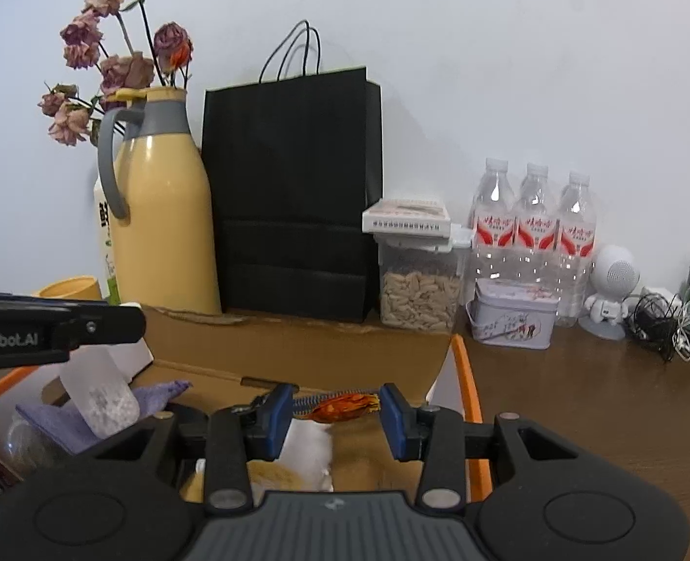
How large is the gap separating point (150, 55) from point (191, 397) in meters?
0.680

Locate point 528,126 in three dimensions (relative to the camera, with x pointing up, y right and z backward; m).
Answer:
(0.230, 0.269, -0.452)

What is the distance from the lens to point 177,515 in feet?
0.149

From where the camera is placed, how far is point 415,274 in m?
0.428

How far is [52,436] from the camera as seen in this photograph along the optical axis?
150 mm

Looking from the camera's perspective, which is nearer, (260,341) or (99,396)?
(99,396)

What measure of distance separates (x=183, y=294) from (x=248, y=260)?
0.393 feet

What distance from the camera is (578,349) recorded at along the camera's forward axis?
0.397m

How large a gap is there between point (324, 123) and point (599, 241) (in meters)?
0.440

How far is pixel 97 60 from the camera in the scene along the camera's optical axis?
42.8cm

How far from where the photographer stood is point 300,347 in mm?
309

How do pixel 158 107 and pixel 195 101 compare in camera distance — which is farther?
pixel 195 101

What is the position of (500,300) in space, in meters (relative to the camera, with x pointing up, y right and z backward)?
(-0.022, 0.183, -0.401)

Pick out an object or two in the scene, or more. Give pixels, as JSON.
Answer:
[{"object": "orange dried flower", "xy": [345, 403]}]

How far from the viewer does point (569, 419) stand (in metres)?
0.270

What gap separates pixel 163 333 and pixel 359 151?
0.298 meters

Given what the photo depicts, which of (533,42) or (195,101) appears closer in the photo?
(533,42)

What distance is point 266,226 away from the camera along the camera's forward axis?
18.93 inches
